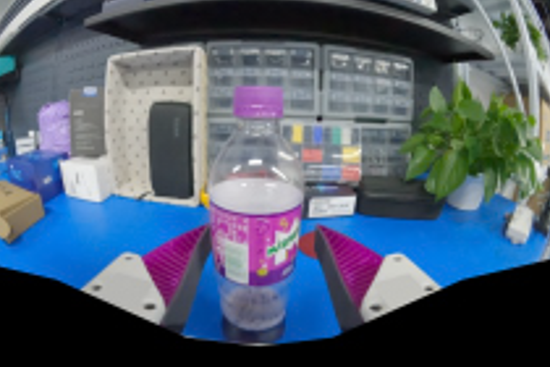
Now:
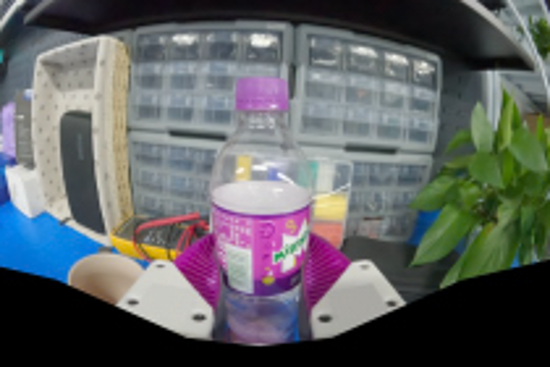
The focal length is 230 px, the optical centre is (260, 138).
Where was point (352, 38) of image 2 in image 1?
[356, 51]
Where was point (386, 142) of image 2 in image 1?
[379, 116]
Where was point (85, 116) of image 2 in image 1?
[180, 104]
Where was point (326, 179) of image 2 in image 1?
[346, 137]
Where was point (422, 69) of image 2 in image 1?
[400, 68]
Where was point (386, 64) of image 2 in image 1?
[377, 66]
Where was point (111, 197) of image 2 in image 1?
[200, 165]
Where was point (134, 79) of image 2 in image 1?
[210, 79]
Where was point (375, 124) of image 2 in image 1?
[372, 105]
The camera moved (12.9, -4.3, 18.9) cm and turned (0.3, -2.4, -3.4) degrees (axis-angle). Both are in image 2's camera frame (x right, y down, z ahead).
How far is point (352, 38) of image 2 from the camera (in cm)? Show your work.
Match in image 1: (356, 51)
Lens distortion: too large to triangulate
Depth ≈ 31.4 cm
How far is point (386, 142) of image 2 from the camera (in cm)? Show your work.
Match in image 1: (379, 116)
Lens distortion: too large to triangulate
Depth ≈ 33.8 cm
